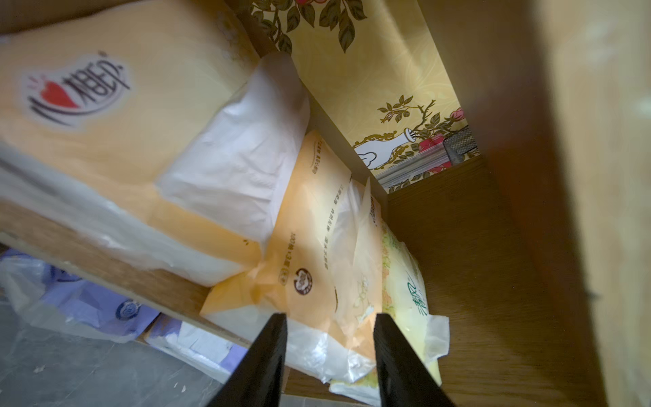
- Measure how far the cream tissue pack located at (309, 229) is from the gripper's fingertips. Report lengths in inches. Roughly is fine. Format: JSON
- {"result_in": 2}
